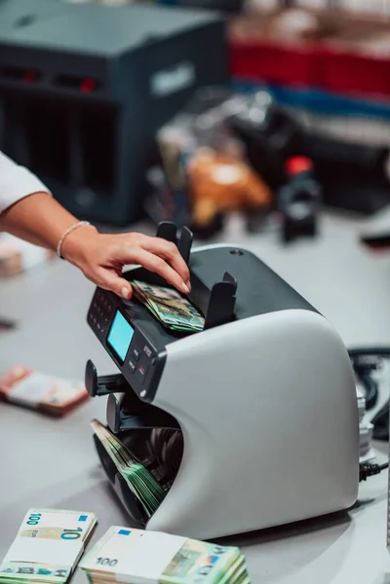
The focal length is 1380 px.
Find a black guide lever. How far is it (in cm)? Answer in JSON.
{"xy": [136, 417], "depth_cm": 124.9}
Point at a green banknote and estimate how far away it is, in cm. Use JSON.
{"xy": [131, 470], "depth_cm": 126.0}
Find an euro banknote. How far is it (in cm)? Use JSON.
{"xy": [162, 559], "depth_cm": 113.9}
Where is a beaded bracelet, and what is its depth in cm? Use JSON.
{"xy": [66, 234], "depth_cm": 136.7}
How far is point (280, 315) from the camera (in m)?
1.20
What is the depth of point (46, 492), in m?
1.32
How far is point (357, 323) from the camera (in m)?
1.63
